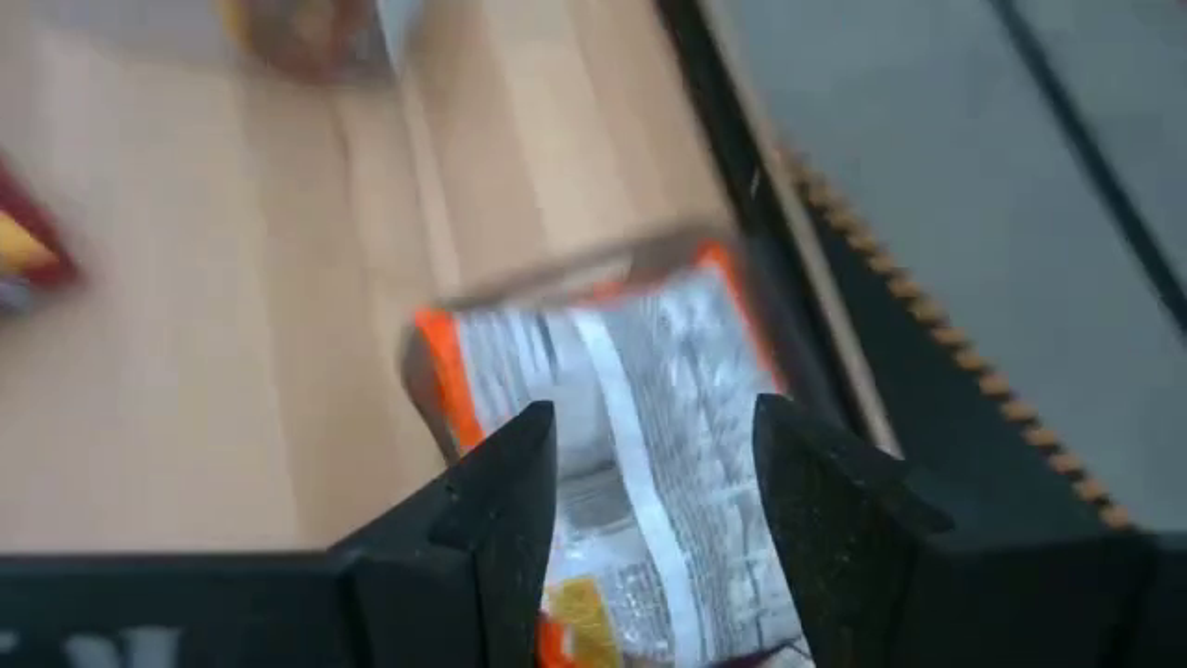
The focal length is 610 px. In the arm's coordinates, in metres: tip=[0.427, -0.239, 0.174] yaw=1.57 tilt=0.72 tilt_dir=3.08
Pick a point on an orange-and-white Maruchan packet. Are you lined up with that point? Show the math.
Orange-and-white Maruchan packet: pixel (622, 401)
Spot straight below the gripper: (613, 481)
Error right in the picture ≈ 0.002 m
Error up in the picture ≈ 0.024 m
Picture right, in the arm's axes = (cos(yaw), sin(yaw)) = (cos(1.57), sin(1.57)) = (0.001, 1.000)
Picture up, in the arm's axes = (-sin(yaw), cos(yaw)) = (-1.000, 0.001)
Move = error right * picture right + error up * picture up = 0.002 * (0.001, 1.000) + 0.024 * (-1.000, 0.001) = (-0.024, 0.002) m
New position = tip + move = (0.427, -0.239) + (-0.024, 0.002) = (0.403, -0.237) m
Length of the move = sqrt((-0.024)^2 + 0.002^2) = 0.024 m
Lined up (within 0.02 m)? 0.024 >= 0.02, so no
